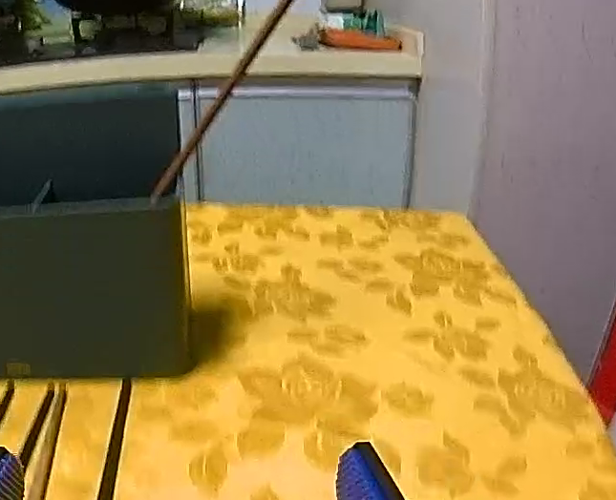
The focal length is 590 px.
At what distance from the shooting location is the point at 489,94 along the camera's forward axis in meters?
0.746

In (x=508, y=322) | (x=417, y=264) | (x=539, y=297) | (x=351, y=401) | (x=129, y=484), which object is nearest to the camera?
(x=129, y=484)

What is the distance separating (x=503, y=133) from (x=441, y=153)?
159 mm

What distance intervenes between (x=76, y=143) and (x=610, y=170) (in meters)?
0.777

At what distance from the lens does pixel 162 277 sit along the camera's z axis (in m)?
0.306

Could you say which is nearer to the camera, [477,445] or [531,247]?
[477,445]

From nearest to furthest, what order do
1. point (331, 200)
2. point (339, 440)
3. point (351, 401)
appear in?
point (339, 440), point (351, 401), point (331, 200)

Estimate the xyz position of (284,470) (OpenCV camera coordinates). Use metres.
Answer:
(-0.009, 0.109, 0.279)

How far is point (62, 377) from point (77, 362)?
0.057 feet

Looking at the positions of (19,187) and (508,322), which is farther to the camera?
(508,322)

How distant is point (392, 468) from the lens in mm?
284

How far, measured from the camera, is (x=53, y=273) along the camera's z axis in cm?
29.4

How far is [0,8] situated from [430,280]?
1.188 metres

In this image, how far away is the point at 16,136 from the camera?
30.0 cm

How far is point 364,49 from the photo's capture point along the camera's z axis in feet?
3.427

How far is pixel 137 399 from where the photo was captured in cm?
32.0

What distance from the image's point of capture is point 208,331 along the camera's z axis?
0.388 m

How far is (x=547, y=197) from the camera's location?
81.6cm

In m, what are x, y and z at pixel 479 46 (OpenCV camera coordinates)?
(0.239, -0.272, 0.735)

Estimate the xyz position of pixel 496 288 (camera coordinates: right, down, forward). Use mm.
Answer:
(155, 28, 465)

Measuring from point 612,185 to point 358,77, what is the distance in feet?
1.499

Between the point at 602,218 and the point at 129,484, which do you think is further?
the point at 602,218

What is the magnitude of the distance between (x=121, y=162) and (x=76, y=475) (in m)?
0.173
